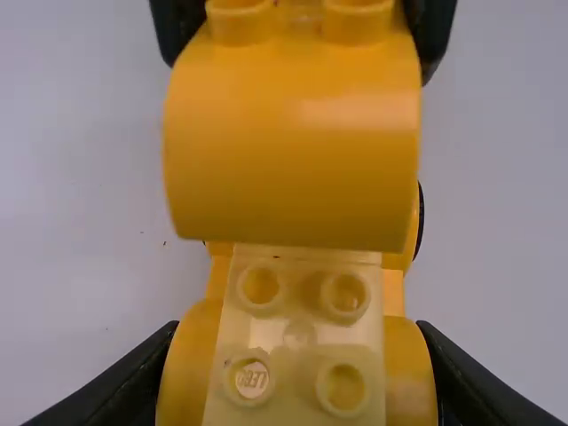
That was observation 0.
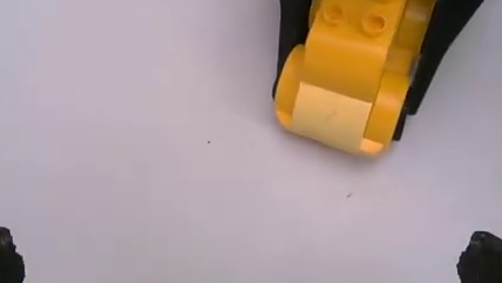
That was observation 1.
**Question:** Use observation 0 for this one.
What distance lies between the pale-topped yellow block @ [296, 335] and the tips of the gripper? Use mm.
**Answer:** It's 33 mm.

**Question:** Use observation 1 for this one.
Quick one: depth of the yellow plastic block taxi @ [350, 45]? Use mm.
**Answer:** 185 mm.

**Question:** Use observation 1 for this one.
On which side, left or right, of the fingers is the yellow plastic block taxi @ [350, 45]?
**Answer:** Right!

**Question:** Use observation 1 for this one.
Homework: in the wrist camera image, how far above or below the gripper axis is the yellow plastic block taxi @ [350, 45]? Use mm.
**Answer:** Nudge it 7 mm up.

